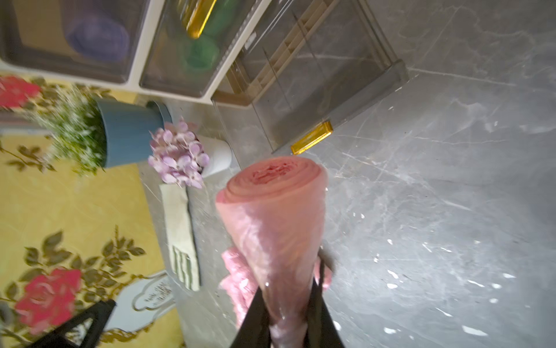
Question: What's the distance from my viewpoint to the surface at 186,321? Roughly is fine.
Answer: 57 cm.

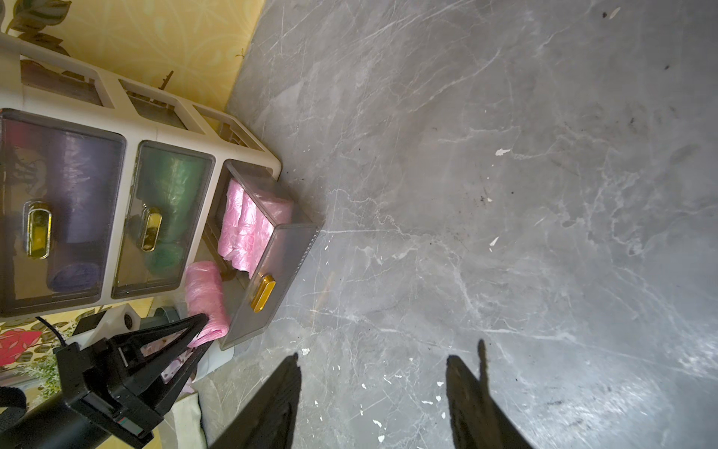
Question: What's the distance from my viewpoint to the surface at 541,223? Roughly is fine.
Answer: 19 cm.

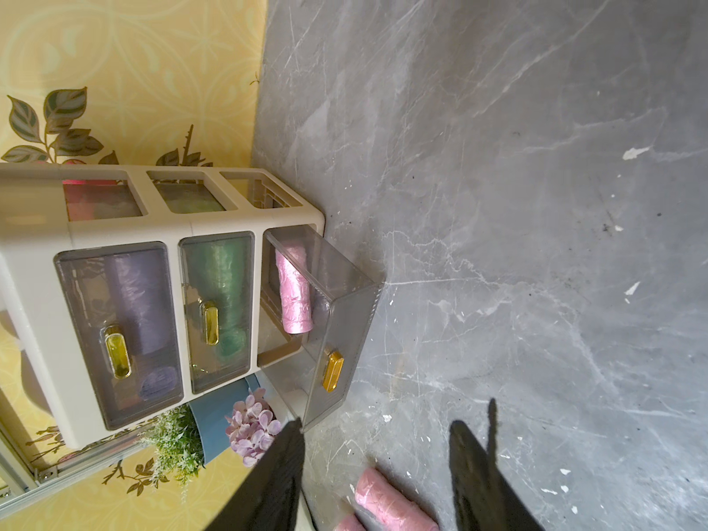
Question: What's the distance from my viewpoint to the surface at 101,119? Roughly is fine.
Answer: 40 cm.

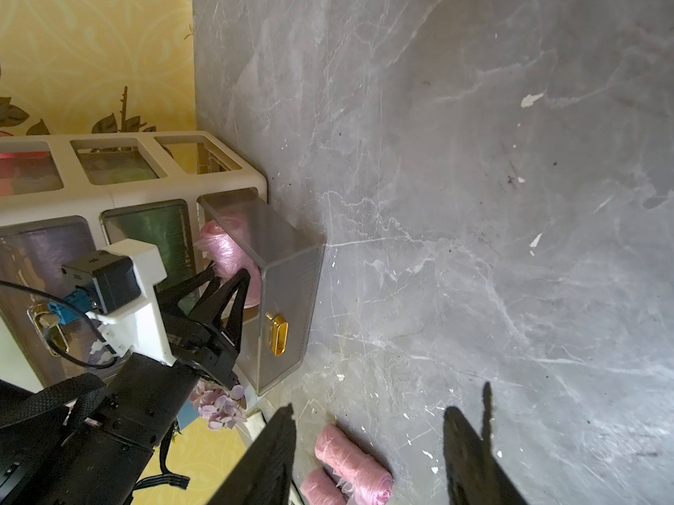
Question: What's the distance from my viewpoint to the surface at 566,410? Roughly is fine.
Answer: 17 cm.

